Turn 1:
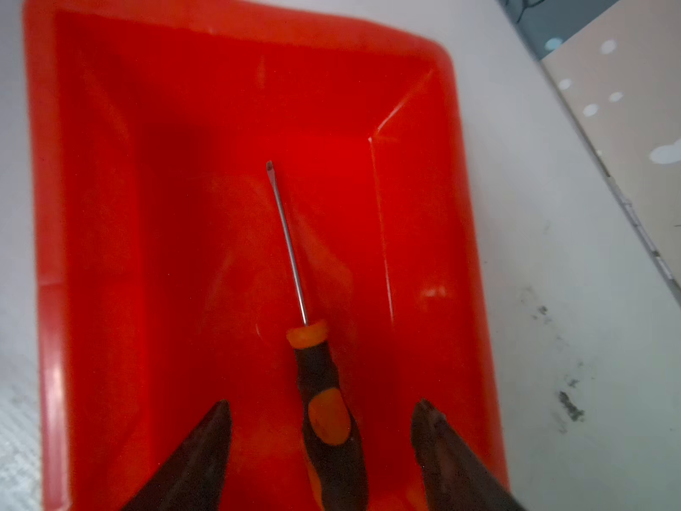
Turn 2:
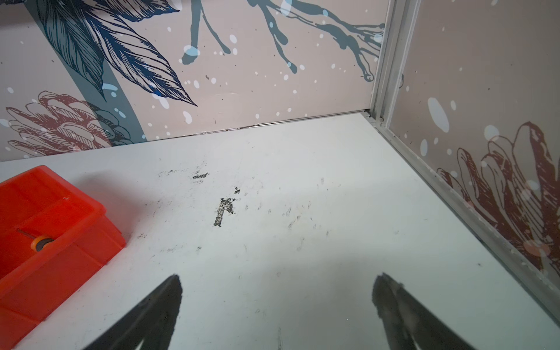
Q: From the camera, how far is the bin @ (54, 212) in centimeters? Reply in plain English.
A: Depth: 29.0 centimetres.
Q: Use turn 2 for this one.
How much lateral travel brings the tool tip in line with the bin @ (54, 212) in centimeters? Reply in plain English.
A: I'd say 32.9 centimetres to the left.
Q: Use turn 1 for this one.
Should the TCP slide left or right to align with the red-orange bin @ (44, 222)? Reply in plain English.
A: From what I can see, left.
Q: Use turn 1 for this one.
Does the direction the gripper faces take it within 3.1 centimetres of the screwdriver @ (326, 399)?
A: yes
